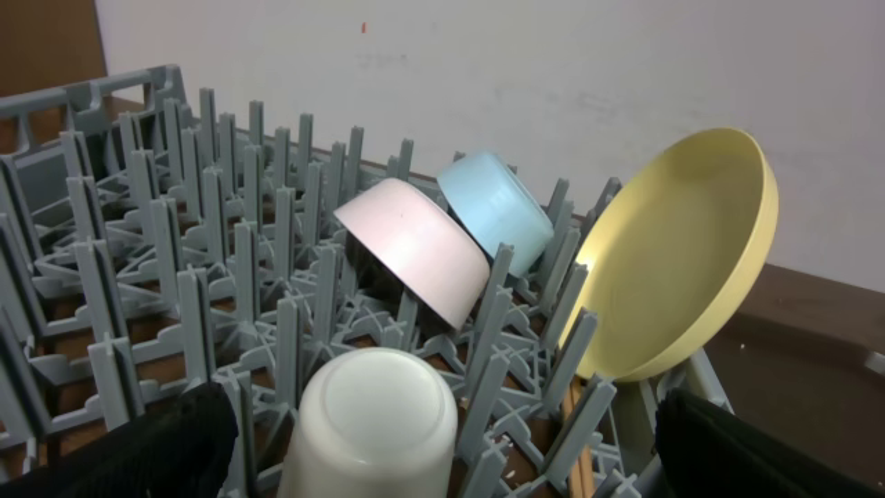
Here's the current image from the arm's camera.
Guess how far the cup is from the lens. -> ~15.4 cm
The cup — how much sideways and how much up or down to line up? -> 2.5 cm left and 4.9 cm down
